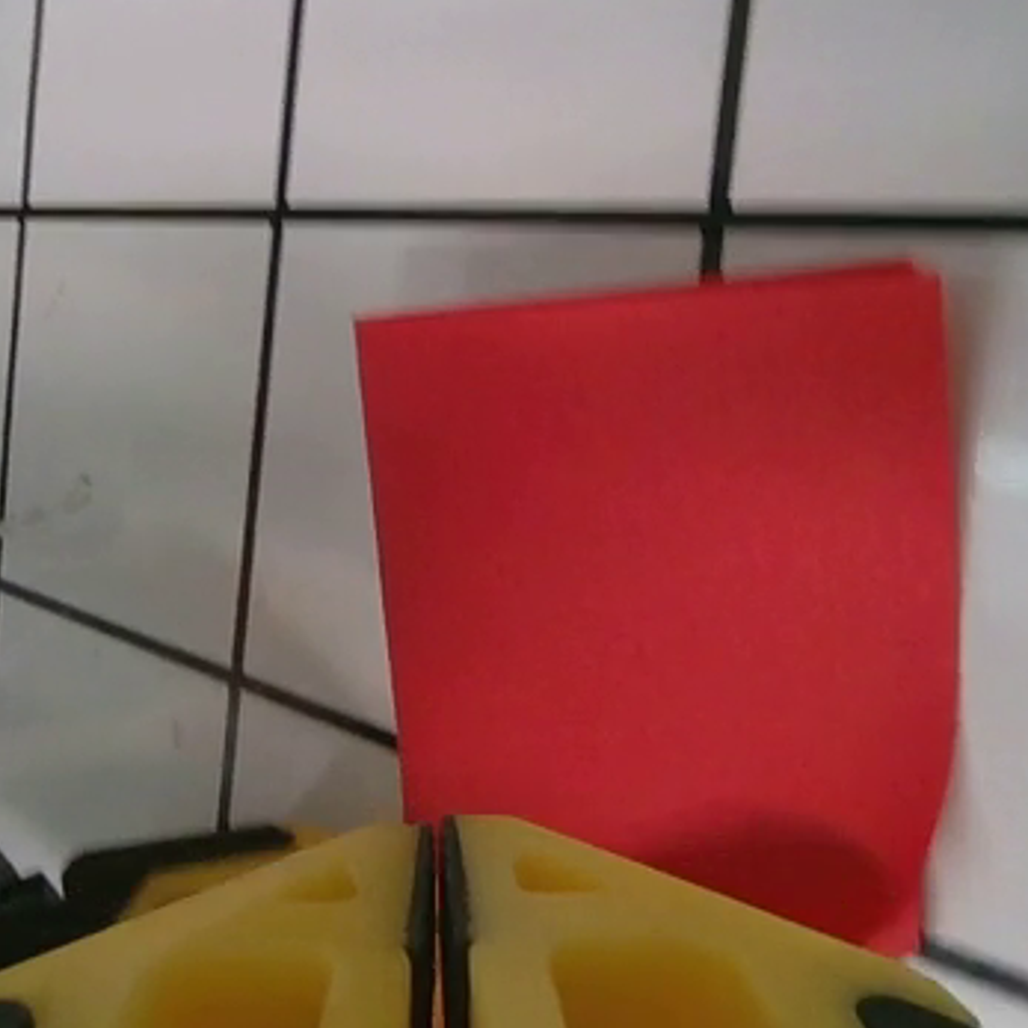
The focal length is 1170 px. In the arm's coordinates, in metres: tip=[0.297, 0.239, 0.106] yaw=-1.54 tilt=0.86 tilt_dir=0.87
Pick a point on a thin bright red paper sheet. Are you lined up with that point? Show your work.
Thin bright red paper sheet: at (668, 537)
Spot straight below the gripper: (879, 716)
Gap right in the picture ~ -0.031 m
Gap up in the picture ~ 0.026 m
Picture right, in the arm's axes = (cos(yaw), sin(yaw)) = (cos(-1.54), sin(-1.54)) = (0.031, -1.000)
Picture up, in the arm's axes = (-sin(yaw), cos(yaw)) = (1.000, 0.031)
Move = gap right * picture right + gap up * picture up = -0.031 * (0.031, -1.000) + 0.026 * (1.000, 0.031) = (0.025, 0.032) m
Target = tip + move = (0.297, 0.239) + (0.025, 0.032) = (0.322, 0.271) m
Distance to move = sqrt(0.025**2 + 0.032**2) = 0.041 m
Lined up (within 0.02 m)? 0.041 >= 0.02, so no
